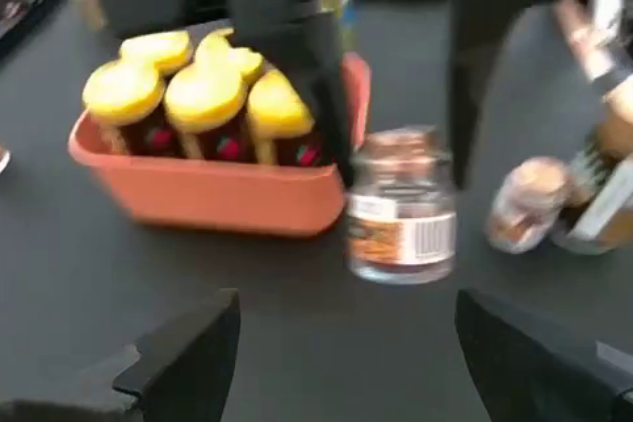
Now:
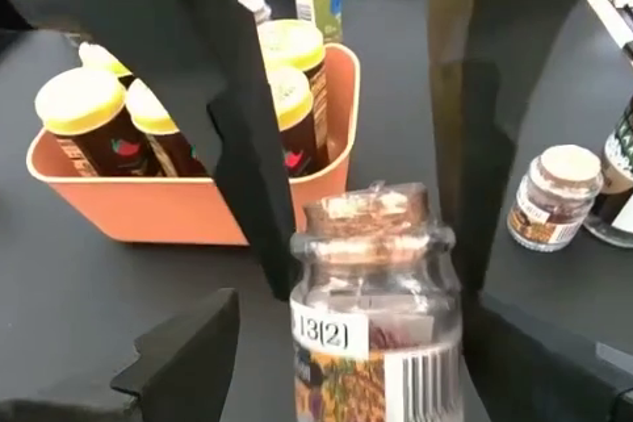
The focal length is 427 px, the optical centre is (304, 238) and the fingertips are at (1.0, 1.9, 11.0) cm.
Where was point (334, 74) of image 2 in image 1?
[347, 78]
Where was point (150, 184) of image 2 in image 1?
[185, 165]
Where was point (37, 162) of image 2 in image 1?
[80, 139]
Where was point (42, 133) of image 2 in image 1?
[85, 114]
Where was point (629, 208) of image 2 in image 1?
[587, 217]
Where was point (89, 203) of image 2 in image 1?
[124, 181]
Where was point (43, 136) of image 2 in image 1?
[86, 116]
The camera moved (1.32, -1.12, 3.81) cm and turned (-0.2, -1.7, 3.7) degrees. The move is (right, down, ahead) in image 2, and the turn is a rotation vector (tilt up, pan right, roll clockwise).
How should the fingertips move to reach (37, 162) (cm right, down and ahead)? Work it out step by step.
Same point in image 1: (80, 139)
Lens distortion: small
Without the rotation = (80, 139) rotated by (0.2, 1.7, -3.7) degrees = (90, 153)
Disparity in x = 90 - 37 = 53 px
Pixels from centre = 90 - 304 = -214 px
Depth = (focal length · move right - pixels from centre · move ahead) / disparity = (427 · 1.32 - (-214) · 3.81) / 53 = (563.64 - (-815.34)) / 53 = 1378.98 / 53 = 26.0 cm
Right of the camera ≈ -16.4 cm
Down from the camera ≈ -4.7 cm
From the fingertips = (right, down, depth) - fingertips = (-16.4, -4.7, 26.0) - (1.0, 1.9, 11.0) = (-17.4, -6.6, 15.0) cm
Between the fingers? no
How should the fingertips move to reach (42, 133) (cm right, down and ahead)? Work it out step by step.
Same point in image 1: (85, 114)
Lens distortion: small
Without the rotation = (85, 114) rotated by (0.2, 1.7, -3.7) degrees = (93, 128)
Disparity in x = 93 - 42 = 51 px
Pixels from centre = 93 - 304 = -211 px
Depth = (focal length · move right - pixels from centre · move ahead) / disparity = (427 · 1.32 - (-211) · 3.81) / 51 = (563.64 - (-803.91)) / 51 = 1367.55 / 51 = 26.8 cm
Right of the camera ≈ -16.6 cm
Down from the camera ≈ -6.7 cm
From the fingertips = (right, down, depth) - fingertips = (-16.6, -6.7, 26.8) - (1.0, 1.9, 11.0) = (-17.6, -8.6, 15.8) cm
Between the fingers? no
